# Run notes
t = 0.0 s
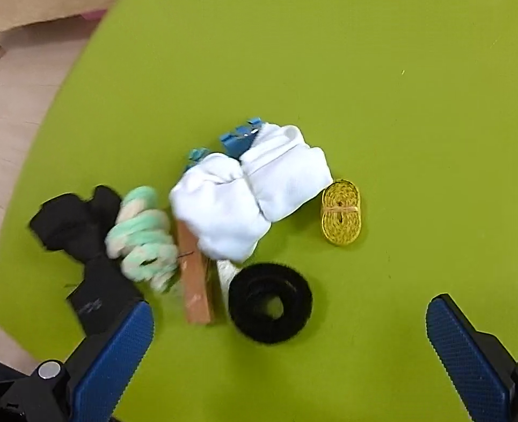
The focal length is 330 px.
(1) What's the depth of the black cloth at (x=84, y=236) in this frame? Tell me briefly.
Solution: Roughly 6.2 inches from the viewpoint.
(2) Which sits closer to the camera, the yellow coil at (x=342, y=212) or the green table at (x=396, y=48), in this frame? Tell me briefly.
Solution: Pretty sure it's the yellow coil.
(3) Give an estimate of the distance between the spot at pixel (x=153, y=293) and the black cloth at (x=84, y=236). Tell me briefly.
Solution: Somewhere around 1.9 inches.
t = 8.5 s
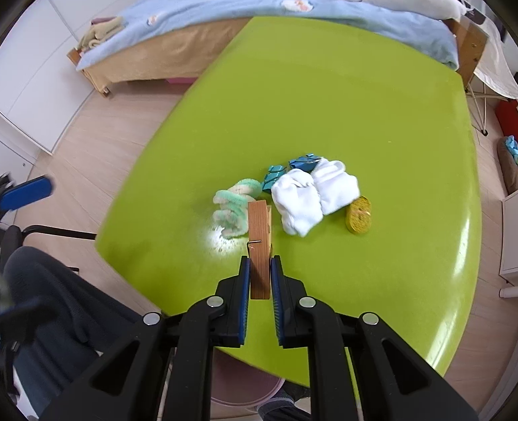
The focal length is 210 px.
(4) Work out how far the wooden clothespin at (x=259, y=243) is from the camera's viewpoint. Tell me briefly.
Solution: I'd estimate 4.8 inches.
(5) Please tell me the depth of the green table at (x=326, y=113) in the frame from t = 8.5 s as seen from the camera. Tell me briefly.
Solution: About 8.0 inches from the camera.
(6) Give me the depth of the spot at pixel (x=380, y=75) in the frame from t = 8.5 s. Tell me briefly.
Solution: Close to 8.5 inches.
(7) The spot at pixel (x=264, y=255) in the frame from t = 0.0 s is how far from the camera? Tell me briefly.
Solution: It's roughly 6.5 inches from the lens.
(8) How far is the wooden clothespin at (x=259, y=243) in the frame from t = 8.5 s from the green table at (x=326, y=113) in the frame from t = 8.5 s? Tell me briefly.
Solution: I'd say 6.7 inches.
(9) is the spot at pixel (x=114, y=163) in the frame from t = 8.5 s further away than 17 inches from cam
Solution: Yes.
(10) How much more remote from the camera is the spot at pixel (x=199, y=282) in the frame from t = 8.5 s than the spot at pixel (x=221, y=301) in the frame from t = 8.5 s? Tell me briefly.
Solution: Something like 3.5 inches.
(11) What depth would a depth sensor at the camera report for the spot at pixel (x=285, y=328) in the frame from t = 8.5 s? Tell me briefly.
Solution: Around 2.7 inches.
